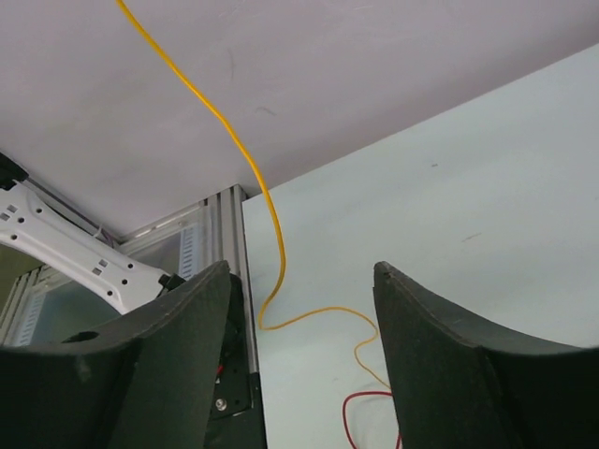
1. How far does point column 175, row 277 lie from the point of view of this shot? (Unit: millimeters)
Point column 175, row 277 sits about 412 millimeters away.
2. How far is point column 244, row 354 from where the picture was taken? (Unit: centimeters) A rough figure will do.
The camera is 49 centimeters from point column 244, row 354.
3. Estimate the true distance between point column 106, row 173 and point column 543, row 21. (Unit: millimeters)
It's about 773 millimeters.
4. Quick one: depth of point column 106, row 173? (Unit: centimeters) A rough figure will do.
It's about 65 centimeters away.
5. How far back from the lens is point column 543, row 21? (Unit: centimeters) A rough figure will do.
About 57 centimeters from the camera.
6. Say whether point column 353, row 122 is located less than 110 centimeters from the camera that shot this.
Yep
